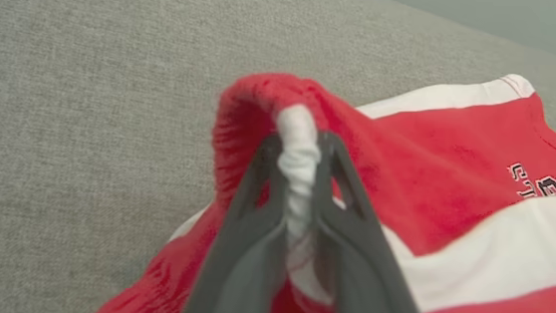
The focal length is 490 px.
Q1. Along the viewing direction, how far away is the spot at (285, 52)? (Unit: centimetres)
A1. 26.5

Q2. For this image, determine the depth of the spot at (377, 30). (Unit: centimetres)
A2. 32.2

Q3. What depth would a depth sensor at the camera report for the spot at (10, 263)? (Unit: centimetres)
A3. 15.4

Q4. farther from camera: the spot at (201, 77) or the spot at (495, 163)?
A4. spot at (495, 163)

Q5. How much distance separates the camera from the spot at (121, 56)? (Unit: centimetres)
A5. 21.5

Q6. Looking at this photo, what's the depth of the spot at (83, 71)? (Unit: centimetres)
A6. 20.2

